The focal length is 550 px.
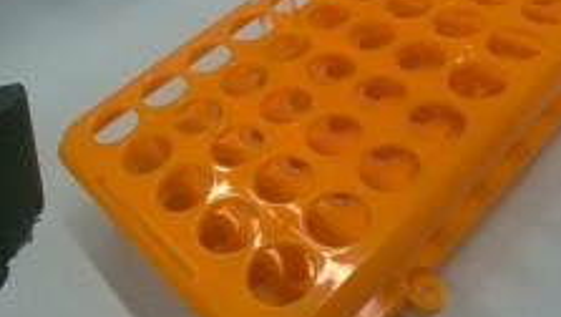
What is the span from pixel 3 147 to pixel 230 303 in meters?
0.08

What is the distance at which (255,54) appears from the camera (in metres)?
0.21

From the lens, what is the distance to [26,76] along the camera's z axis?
31.2 centimetres

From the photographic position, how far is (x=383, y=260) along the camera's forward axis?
149 mm

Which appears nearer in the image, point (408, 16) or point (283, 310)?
point (283, 310)

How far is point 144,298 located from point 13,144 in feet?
0.46

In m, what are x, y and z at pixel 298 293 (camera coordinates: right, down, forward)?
(0.005, 0.035, 0.148)

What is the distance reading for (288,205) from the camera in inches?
6.37

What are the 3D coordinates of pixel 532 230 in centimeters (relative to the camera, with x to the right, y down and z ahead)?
(8.9, 2.5, 19.8)

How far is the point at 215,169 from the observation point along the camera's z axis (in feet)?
0.57

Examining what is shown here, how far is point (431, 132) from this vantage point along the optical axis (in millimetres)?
176

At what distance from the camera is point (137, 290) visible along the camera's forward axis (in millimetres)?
210

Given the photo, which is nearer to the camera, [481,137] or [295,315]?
[295,315]

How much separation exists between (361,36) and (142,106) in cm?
8.7

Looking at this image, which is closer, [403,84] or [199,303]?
[199,303]

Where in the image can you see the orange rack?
[491, 41]

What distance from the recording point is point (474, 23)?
0.20m

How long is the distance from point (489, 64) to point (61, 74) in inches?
9.21
